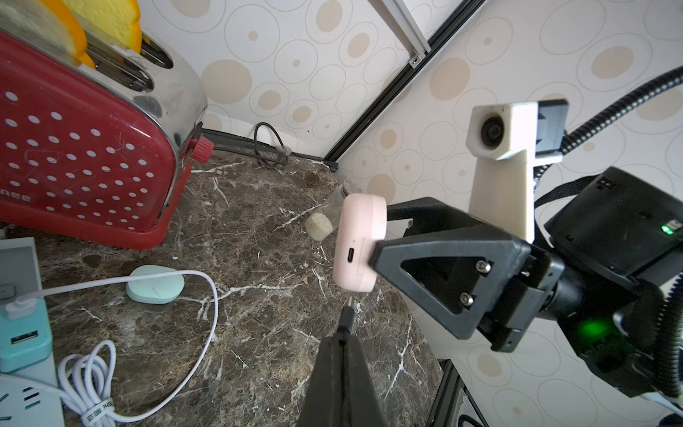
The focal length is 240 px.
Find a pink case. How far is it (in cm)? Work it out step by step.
Location: (364, 208)
Edges: (336, 239), (374, 244)
Span in the image = sqrt((374 - 336)^2 + (244 - 239)^2) = 38 px
Real span ≈ 2.3 cm
Depth = focal length * real span / span in the image = 240 * 2.3 / 38 = 14.5 cm
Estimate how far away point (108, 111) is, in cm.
20.5
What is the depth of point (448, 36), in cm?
64.9
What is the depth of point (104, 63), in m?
0.234
